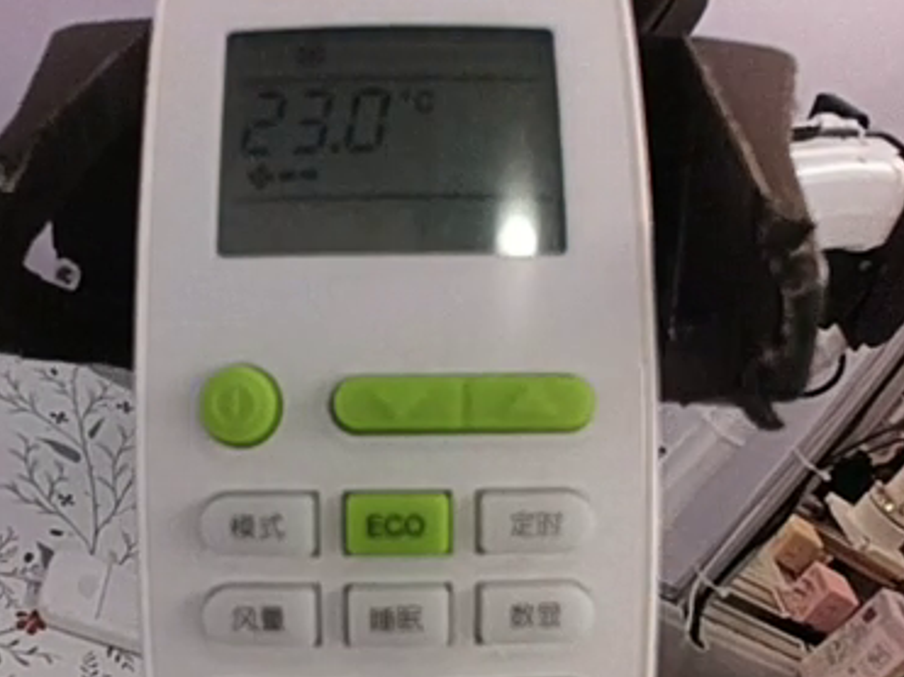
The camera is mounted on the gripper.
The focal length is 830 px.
Q1. Give me the width of the display, please. In centimeters, please.
A1. 3.6 centimetres

Q2. How far is the display from where the picture was taken in centimeters?
A2. 8.3 centimetres

Q3. For this image, determine the depth of the white remote @ (395,349). In centimeters, please.
A3. 8.3 centimetres

